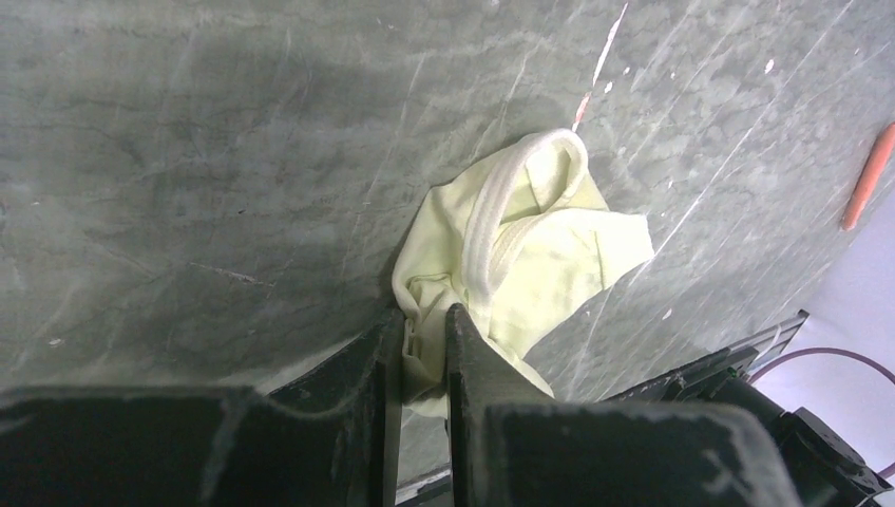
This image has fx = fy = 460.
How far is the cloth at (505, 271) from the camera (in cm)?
14.8
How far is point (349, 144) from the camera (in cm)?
11.1
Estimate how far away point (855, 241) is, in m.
0.59
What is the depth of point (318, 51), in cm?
9.6
